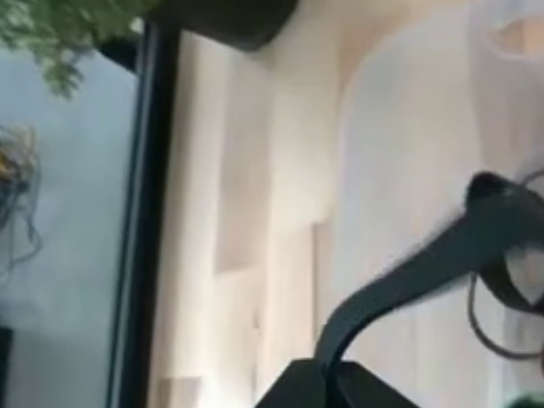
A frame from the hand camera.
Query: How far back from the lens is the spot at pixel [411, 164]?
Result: 11.7 inches.
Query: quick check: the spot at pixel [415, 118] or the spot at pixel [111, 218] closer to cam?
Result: The spot at pixel [415, 118].
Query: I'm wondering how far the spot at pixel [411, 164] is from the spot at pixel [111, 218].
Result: 78.8 inches.
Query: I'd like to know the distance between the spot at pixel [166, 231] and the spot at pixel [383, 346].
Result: 7.4 inches.
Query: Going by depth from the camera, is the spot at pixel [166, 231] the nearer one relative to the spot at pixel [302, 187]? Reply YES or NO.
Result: NO.
